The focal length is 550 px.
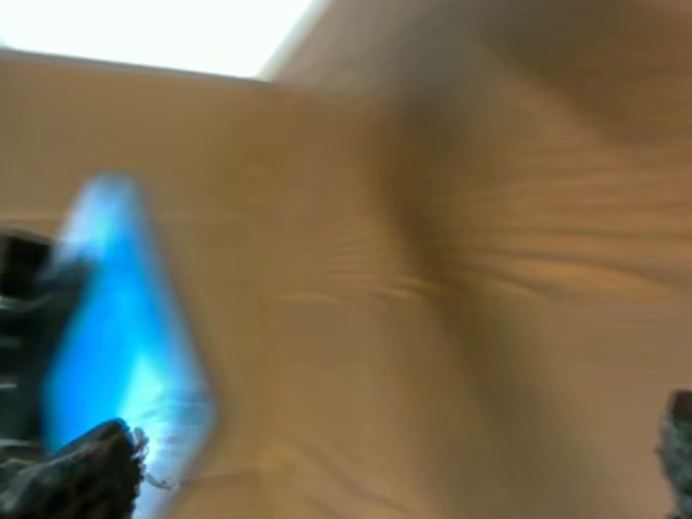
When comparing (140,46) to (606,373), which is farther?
(140,46)

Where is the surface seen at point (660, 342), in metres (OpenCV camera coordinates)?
(0.148, 0.039, 0.251)

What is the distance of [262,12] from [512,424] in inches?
22.37

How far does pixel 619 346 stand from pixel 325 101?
44.4 centimetres

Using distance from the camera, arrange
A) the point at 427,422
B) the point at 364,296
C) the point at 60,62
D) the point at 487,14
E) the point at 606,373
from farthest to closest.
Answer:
1. the point at 60,62
2. the point at 364,296
3. the point at 427,422
4. the point at 487,14
5. the point at 606,373

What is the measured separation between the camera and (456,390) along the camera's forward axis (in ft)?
1.323

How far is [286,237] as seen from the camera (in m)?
0.757

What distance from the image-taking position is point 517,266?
1.115 ft

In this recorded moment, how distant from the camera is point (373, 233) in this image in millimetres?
521

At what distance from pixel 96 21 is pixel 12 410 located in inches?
24.30

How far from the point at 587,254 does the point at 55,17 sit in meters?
0.696

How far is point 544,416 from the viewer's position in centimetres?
32.1

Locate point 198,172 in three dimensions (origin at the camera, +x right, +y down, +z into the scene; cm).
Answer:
(-21.9, -13.0, 83.6)

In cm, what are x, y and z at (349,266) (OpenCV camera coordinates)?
(0.5, 0.7, 57.2)

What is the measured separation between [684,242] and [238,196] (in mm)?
700

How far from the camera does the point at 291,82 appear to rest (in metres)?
0.729

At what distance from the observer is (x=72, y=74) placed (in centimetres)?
77.9

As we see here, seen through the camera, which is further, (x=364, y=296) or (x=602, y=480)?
(x=364, y=296)

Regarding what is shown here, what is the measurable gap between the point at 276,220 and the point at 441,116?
1.381ft

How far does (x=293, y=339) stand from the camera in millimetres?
743

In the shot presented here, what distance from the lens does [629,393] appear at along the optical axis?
0.876 ft

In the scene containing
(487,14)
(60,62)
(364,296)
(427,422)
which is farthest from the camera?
(60,62)
